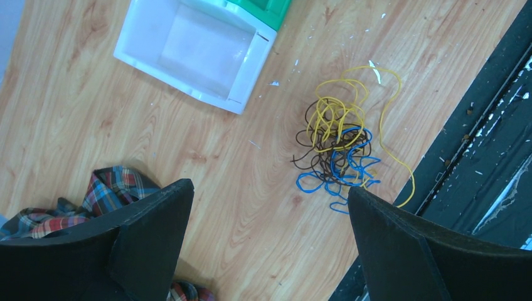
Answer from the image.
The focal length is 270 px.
Prompt: Find: distance between gripper tips and the white plastic bin at [196, 42]. I need it in m. A rough figure will do. Format: JSON
Response: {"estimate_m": 0.34}

Prompt: Determine if the end effector, advanced 0.1 meters along its pointing direction, would still be short of the plaid cloth at [118, 185]. Format: JSON
Response: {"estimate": true}

Prompt: Horizontally speaking, is the plaid cloth at [118, 185] right of the tool tip? Format: JSON
Response: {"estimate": false}

